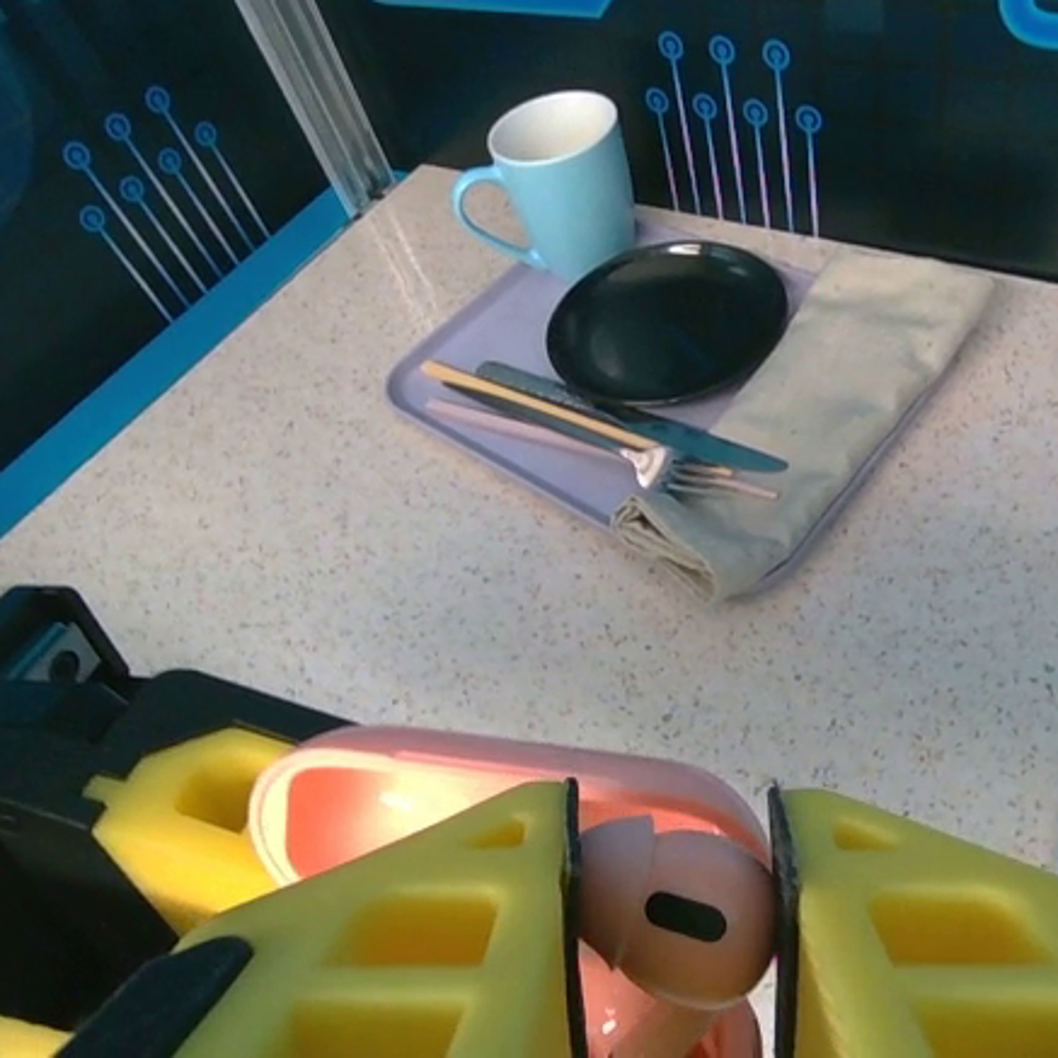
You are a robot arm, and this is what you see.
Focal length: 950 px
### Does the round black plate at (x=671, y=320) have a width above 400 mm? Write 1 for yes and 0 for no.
0

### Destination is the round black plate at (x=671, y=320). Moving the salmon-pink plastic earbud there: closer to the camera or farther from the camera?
farther

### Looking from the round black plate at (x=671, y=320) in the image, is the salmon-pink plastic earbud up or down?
down

